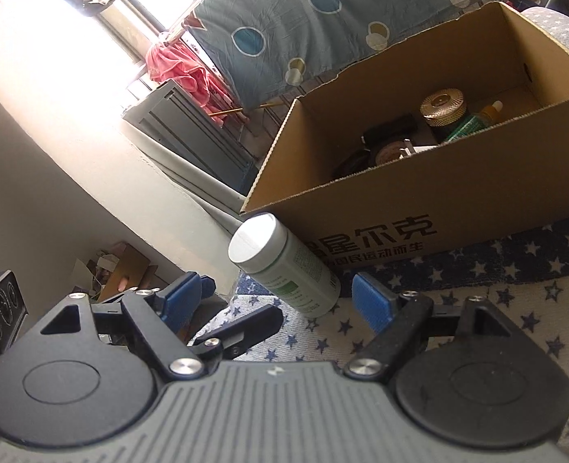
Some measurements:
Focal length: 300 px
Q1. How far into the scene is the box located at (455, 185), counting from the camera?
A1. 186 mm

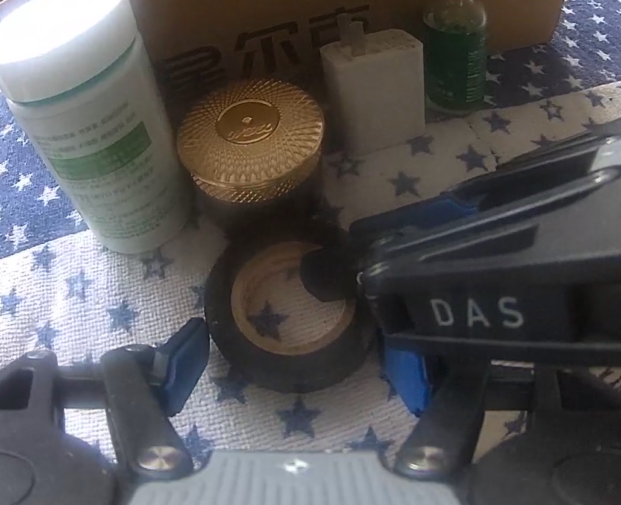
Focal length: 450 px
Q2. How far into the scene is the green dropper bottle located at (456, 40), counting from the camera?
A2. 189 mm

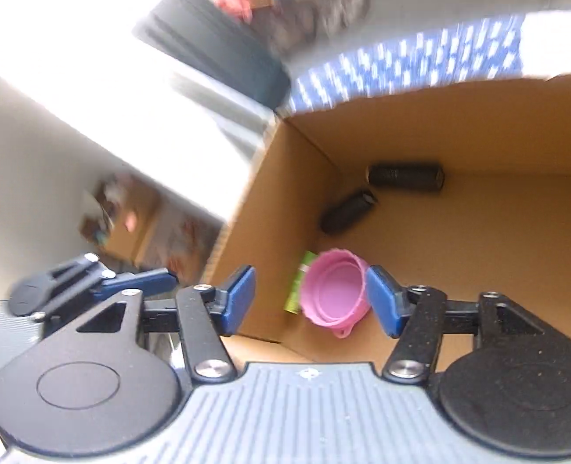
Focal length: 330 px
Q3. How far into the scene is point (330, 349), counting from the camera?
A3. 307 mm

